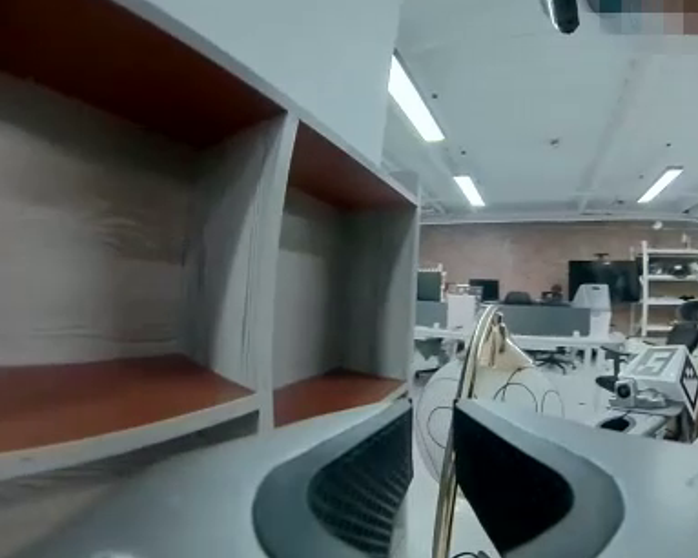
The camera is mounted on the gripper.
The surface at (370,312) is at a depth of 1.4 ft.
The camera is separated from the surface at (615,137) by 5.6 ft.
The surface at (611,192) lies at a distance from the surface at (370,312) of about 15.7 ft.
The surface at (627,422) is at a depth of 0.6 ft.
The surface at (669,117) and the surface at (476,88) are 6.6 ft apart.
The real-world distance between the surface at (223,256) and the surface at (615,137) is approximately 11.1 ft.
